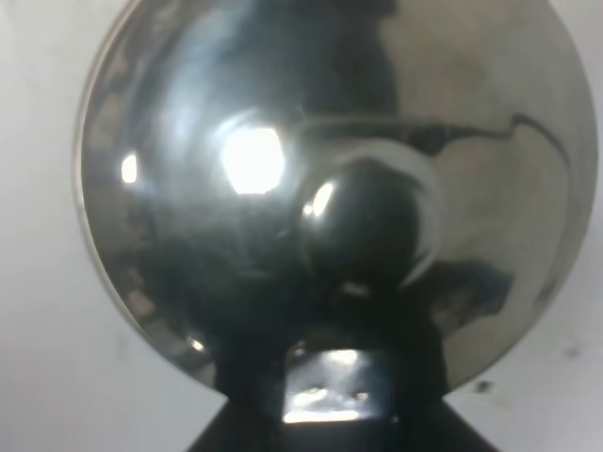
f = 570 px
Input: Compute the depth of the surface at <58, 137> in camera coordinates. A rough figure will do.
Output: Depth: 10 in.
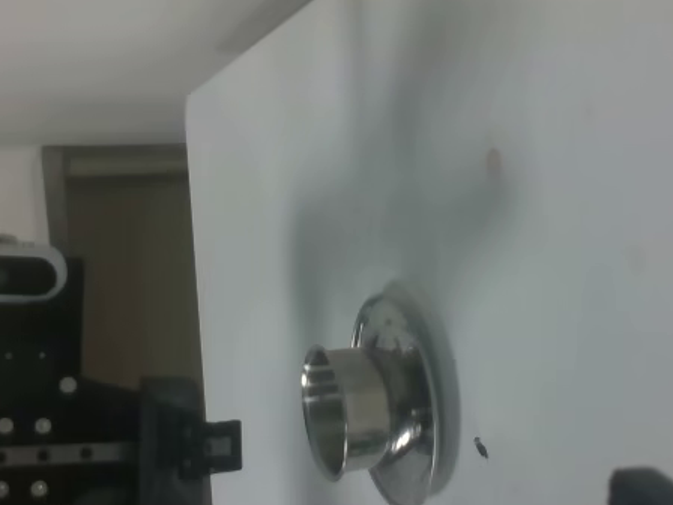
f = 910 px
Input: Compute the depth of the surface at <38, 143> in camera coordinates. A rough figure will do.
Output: Depth: 43 in.
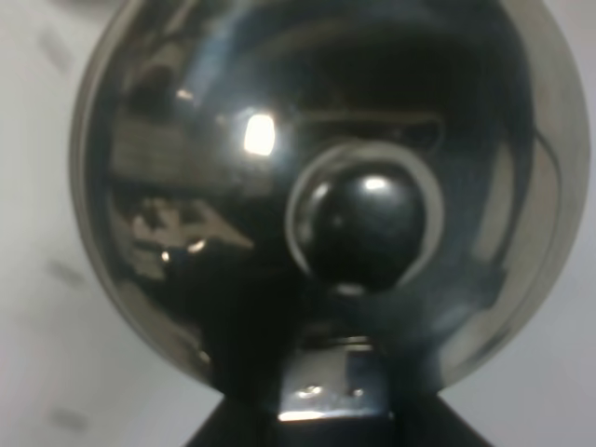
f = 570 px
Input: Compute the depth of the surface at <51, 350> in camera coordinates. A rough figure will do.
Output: Depth: 11 in.
